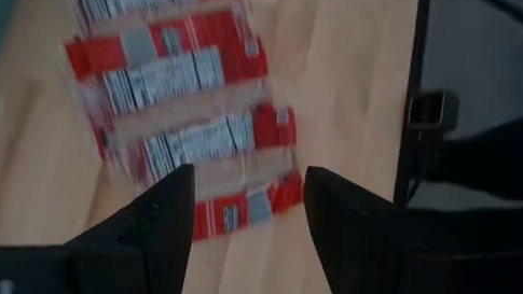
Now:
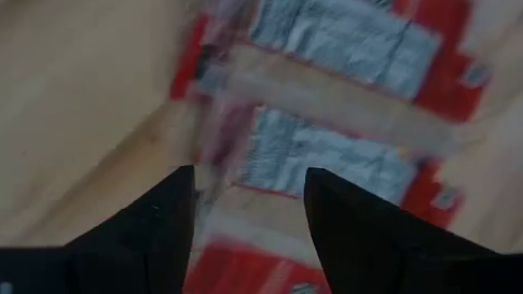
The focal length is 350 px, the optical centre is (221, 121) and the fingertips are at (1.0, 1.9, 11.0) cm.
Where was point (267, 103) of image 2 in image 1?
[145, 136]
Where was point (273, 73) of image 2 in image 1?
[139, 121]
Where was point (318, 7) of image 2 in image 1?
[138, 79]
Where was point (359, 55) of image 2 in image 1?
[178, 83]
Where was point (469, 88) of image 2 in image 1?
[255, 57]
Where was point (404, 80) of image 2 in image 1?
[213, 77]
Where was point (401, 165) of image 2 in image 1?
[242, 117]
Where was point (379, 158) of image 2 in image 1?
[226, 122]
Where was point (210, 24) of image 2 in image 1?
[96, 118]
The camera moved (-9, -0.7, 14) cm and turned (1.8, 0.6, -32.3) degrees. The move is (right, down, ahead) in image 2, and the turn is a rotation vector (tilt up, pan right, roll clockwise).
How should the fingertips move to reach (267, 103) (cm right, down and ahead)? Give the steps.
In image 1: (145, 136)
Lens distortion: small
Without the rotation = (145, 136) rotated by (-1.8, -0.6, 32.3) degrees = (142, 102)
Shift in x = 142 - 267 = -125 px
Pixels from centre = 142 - 221 = -79 px
Depth = (focal length * move right - pixels from centre * move ahead) / shift = (350 * (-9) - (-79) * 14) / (-125) = (-3150 - (-1106)) / (-125) = -2044 / (-125) = 16.4 cm
Right of the camera = (x - centre x) * depth / focal length = (267 - 221) * 16.4 / 350 = 2.2 cm
Down from the camera = (y - centre y) * depth / focal length = (103 - 121) * 16.4 / 350 = -0.8 cm
From the fingertips = (right, down, depth) - fingertips = (2.2, -0.8, 16.4) - (1.0, 1.9, 11.0) = (1.2, -2.7, 5.4) cm
Between the fingers? no
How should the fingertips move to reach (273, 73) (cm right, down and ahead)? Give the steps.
In image 1: (139, 121)
Lens distortion: small
Without the rotation = (139, 121) rotated by (-1.8, -0.6, 32.3) degrees = (145, 87)
Shift in x = 145 - 273 = -128 px
Pixels from centre = 145 - 221 = -76 px
Depth = (focal length * move right - pixels from centre * move ahead) / shift = (350 * (-9) - (-76) * 14) / (-128) = (-3150 - (-1064)) / (-128) = -2086 / (-128) = 16.3 cm
Right of the camera = (x - centre x) * depth / focal length = (273 - 221) * 16.3 / 350 = 2.4 cm
Down from the camera = (y - centre y) * depth / focal length = (73 - 121) * 16.3 / 350 = -2.2 cm
From the fingertips = (right, down, depth) - fingertips = (2.4, -2.2, 16.3) - (1.0, 1.9, 11.0) = (1.4, -4.1, 5.3) cm
Between the fingers? no
